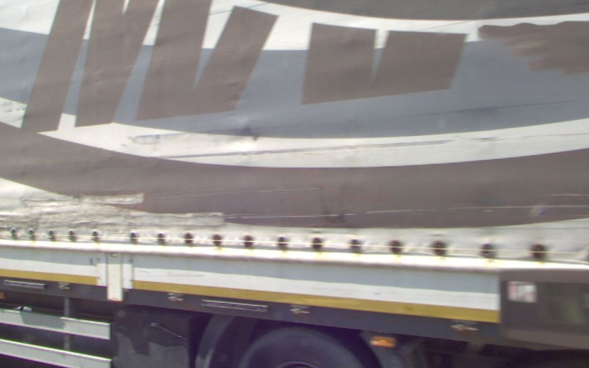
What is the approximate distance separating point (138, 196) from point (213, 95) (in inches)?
29.7

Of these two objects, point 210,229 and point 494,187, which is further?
point 210,229

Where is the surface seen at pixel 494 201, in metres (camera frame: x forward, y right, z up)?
(2.53, 0.85, -0.08)

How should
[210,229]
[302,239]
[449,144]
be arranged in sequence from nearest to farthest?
[449,144], [302,239], [210,229]

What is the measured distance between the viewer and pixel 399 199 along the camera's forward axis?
2695 mm

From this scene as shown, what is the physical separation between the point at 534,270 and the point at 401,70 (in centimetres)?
102

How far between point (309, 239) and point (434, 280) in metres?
0.63

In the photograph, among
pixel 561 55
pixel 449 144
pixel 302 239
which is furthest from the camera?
pixel 302 239

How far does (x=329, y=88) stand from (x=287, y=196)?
56 centimetres

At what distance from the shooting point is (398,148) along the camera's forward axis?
2.70 meters

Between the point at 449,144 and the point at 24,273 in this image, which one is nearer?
the point at 449,144

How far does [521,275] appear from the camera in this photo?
2464 mm

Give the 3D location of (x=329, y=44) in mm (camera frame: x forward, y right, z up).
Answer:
(2840, 166, 661)

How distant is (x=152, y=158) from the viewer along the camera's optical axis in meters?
3.28

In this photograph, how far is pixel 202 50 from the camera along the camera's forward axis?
10.5 ft

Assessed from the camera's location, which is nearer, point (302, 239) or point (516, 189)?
point (516, 189)

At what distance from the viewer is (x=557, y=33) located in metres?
2.44

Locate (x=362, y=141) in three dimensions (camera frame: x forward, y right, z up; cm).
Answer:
(278, 32, 20)

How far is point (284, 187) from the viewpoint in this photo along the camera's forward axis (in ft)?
9.57

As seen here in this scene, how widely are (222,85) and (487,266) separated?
1.61 m

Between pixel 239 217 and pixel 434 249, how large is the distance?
1010 millimetres

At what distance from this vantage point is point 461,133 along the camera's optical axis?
8.51 feet

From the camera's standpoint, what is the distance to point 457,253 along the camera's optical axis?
259 centimetres
